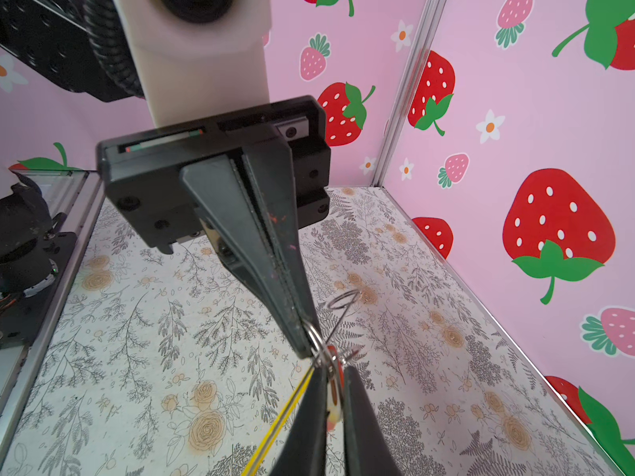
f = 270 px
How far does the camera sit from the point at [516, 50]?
around 0.477 m
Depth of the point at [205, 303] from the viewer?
around 0.454 m
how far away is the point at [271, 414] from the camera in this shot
around 0.352 m
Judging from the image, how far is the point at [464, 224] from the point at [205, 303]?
around 0.568 m
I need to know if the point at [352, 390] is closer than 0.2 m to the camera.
yes
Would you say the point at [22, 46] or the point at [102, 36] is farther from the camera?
the point at [22, 46]
